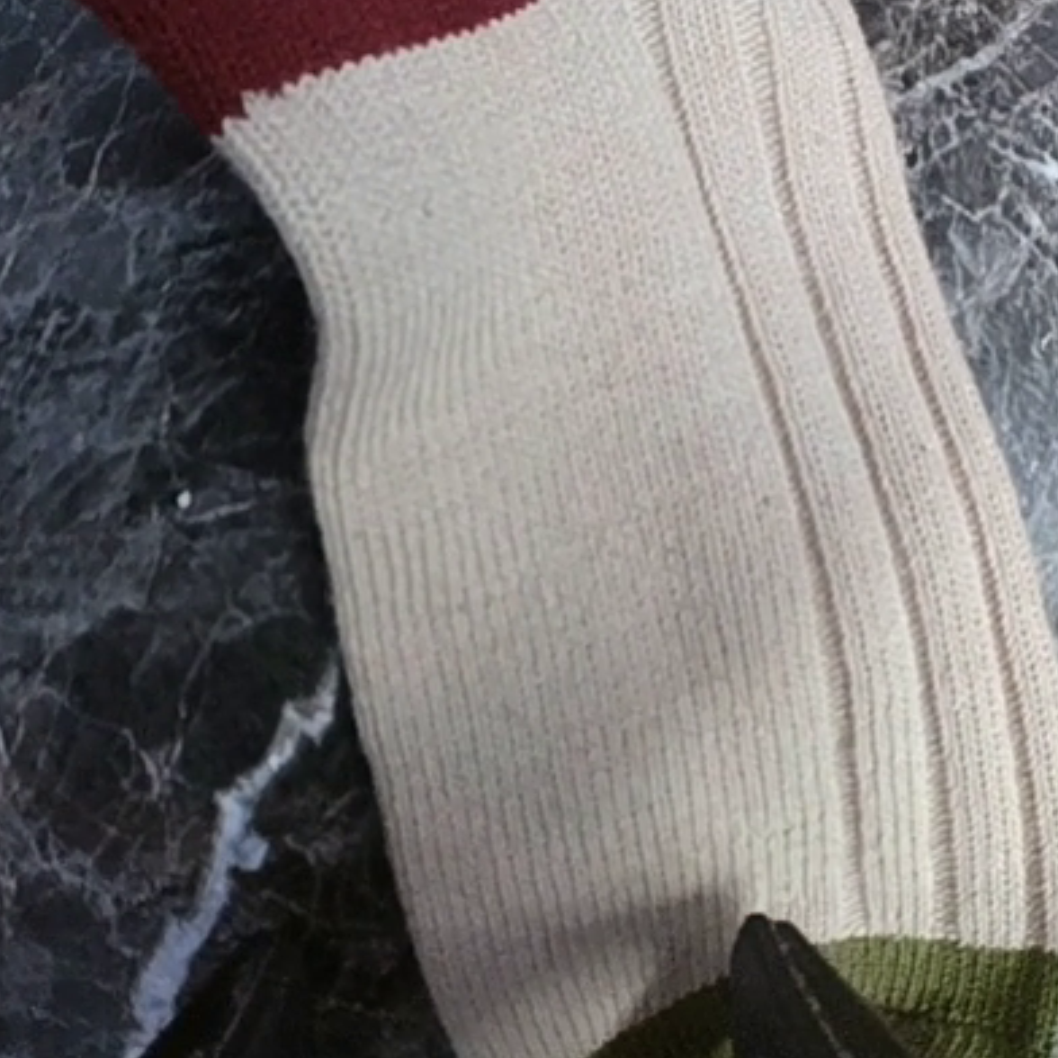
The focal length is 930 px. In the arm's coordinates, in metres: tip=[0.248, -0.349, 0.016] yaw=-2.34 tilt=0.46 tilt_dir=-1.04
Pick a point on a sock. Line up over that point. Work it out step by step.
Sock: at (659, 508)
Going straight down, the gripper lands at: (522, 974)
Error right in the picture ≈ 0.016 m
Error up in the picture ≈ 0.051 m
Picture right, in the arm's axes = (cos(yaw), sin(yaw)) = (cos(-2.34), sin(-2.34)) = (-0.696, -0.718)
Picture up, in the arm's axes = (-sin(yaw), cos(yaw)) = (0.718, -0.696)
Move = error right · picture right + error up · picture up = 0.016 · (-0.696, -0.718) + 0.051 · (0.718, -0.696) = (0.025, -0.047) m
Target = tip + move = (0.248, -0.349) + (0.025, -0.047) = (0.273, -0.396) m
Distance to move = √(0.025² + (-0.047)²) = 0.053 m
Lined up to begin with (within 0.02 m)? 0.053 ≥ 0.02, so no
